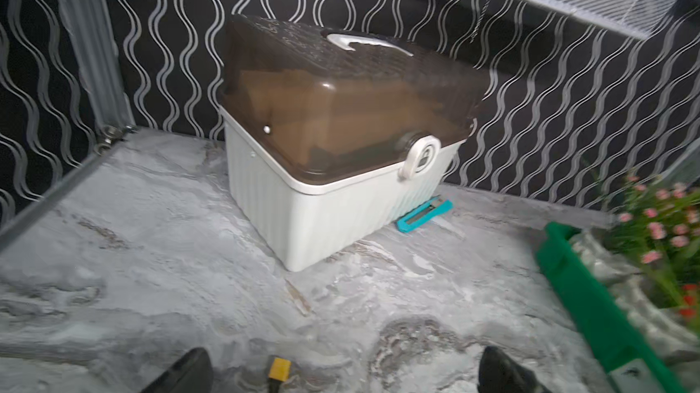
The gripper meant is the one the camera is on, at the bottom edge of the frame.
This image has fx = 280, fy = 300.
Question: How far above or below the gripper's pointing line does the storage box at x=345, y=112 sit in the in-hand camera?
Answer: The up/down move of the end effector in its own frame that lines it up with the storage box at x=345, y=112 is 52 mm up.

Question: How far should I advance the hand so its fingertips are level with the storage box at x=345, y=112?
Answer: The storage box at x=345, y=112 lies ahead of the gripper tips, along the gripper axis, by 175 mm.

